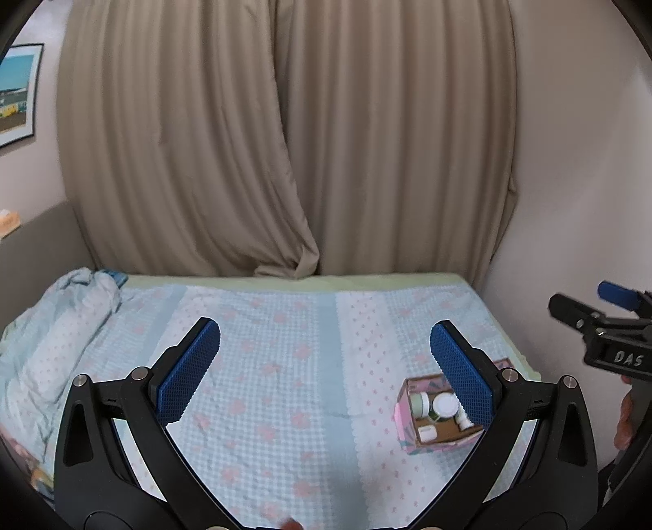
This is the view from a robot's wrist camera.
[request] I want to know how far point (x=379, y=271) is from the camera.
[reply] 107.2 centimetres.
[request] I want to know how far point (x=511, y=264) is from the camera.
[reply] 85.5 centimetres.
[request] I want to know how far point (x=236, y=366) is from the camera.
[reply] 61.6 centimetres.
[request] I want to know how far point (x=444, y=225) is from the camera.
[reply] 102.1 centimetres.
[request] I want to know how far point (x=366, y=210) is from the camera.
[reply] 96.0 centimetres.
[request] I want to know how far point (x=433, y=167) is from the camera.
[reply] 87.1 centimetres.
